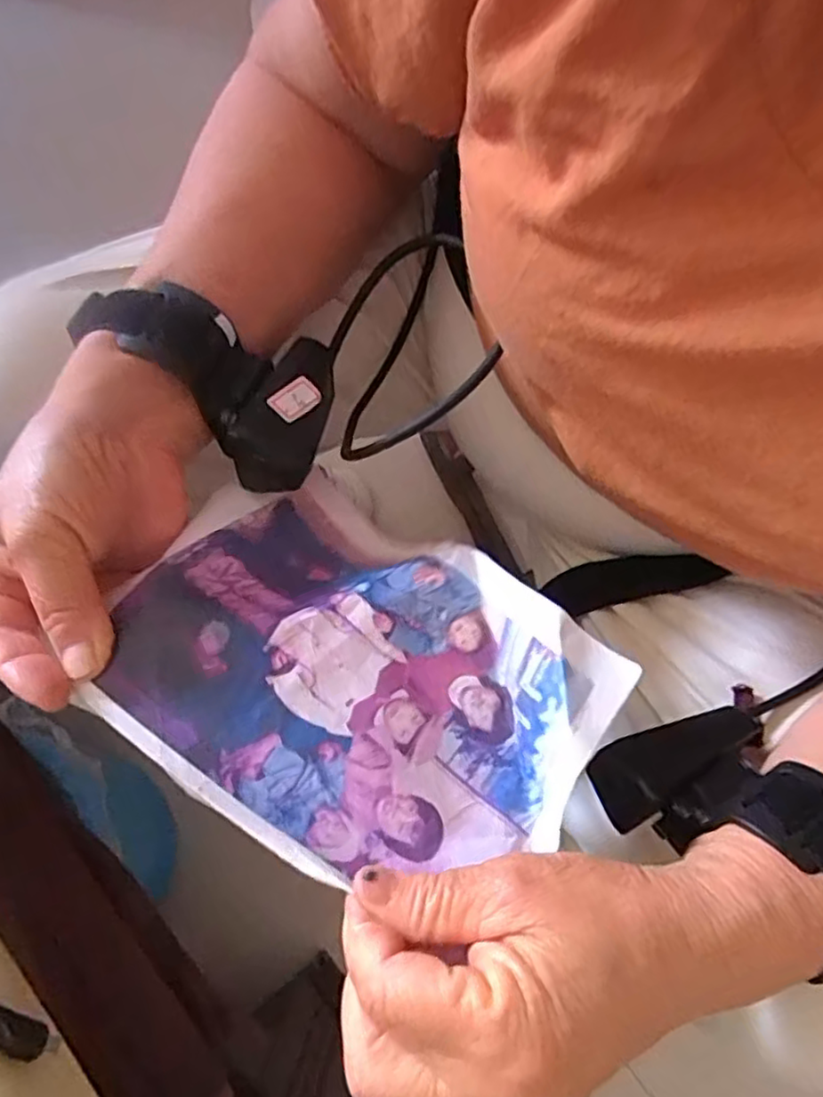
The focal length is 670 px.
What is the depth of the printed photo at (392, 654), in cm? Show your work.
Edge pixels: (147, 570), (555, 850)
True size ≈ 19.7 cm
Size in the image = √((555 − 147)² + (850 − 570)²) = 495 px
Distance = focal length × true size ÷ size in the image = 670 × 19.7 ÷ 495 = 26.7 cm
